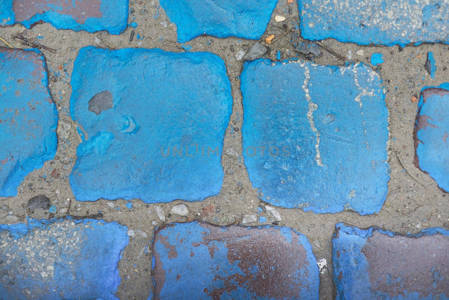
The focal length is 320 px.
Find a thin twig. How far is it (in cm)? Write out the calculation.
Position in the image: (33, 43)
Opposite edges: (13, 36), (55, 52)
Size in pixels = sqrt((55 - 13)^2 + (52 - 36)^2) = 45 px
Actual size ≈ 2.9 cm
Depth = focal length * actual size / size in pixels = 320 * 2.9 / 45 = 20.6 cm
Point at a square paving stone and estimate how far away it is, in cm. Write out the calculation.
Position in the image: (149, 125)
Opposite edges: (78, 146), (231, 102)
Size in pixels = sqrt((231 - 78)^2 + (146 - 102)^2) = 159 px
Actual size ≈ 10.0 cm
Depth = focal length * actual size / size in pixels = 320 * 10.0 / 159 = 20.1 cm
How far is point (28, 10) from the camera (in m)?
0.202
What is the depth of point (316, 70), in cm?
19.8
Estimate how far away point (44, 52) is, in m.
0.203
